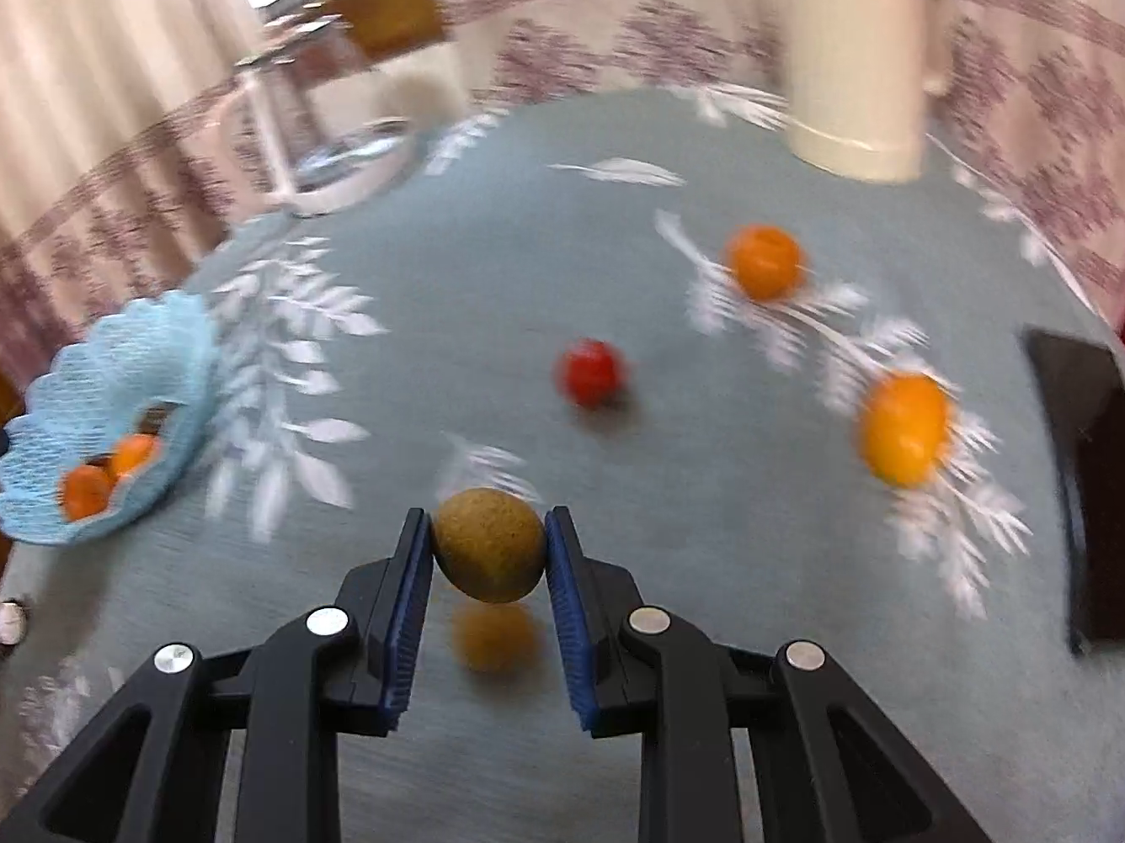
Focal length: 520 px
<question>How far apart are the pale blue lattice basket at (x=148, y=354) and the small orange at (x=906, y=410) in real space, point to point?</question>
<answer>roughly 464 mm</answer>
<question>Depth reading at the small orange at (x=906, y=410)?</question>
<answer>The camera is 136 mm from the small orange at (x=906, y=410).</answer>
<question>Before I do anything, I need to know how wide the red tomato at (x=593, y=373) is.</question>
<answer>Roughly 27 mm.</answer>
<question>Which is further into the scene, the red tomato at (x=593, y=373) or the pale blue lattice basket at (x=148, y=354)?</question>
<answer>I'd go with the pale blue lattice basket.</answer>
